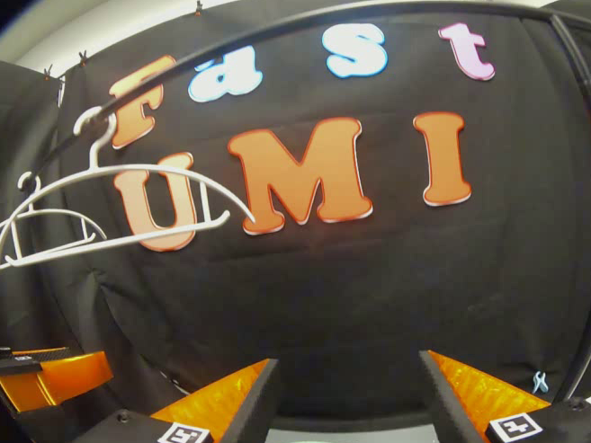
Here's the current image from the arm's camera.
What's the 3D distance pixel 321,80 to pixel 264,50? 220 millimetres
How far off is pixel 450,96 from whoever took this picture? I'd estimate 704 millimetres.
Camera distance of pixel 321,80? It's roughly 737 millimetres from the lens.
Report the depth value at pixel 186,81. It's about 743 millimetres away.
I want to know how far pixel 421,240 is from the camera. The depth is 761 millimetres.
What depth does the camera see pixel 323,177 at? Roughly 748 millimetres from the viewpoint.
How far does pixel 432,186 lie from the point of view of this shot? Approximately 739 millimetres.
